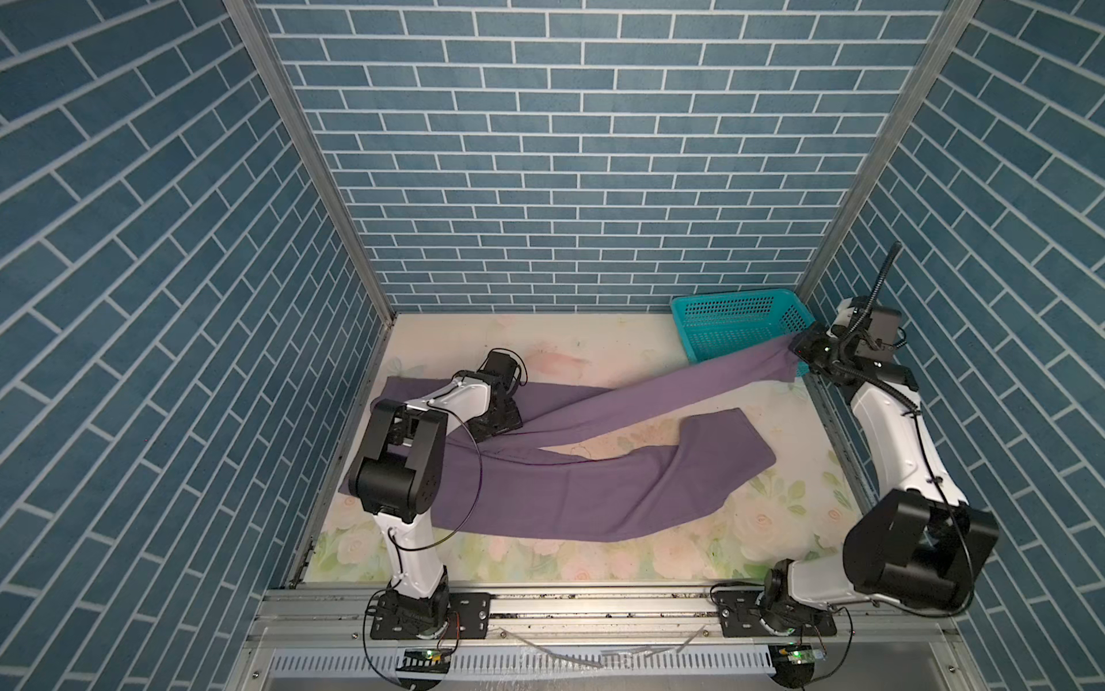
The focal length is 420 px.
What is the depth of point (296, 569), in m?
0.845
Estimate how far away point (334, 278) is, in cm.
100.4
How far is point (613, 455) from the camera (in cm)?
95.1
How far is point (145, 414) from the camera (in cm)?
55.2
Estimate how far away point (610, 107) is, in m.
0.834
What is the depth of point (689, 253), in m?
1.113
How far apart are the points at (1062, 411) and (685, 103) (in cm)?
76.7
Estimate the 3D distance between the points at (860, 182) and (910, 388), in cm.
60.6
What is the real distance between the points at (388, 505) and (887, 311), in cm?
72.9
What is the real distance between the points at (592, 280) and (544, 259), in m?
0.149
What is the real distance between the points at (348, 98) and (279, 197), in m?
0.236
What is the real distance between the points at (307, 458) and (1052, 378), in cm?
128.6
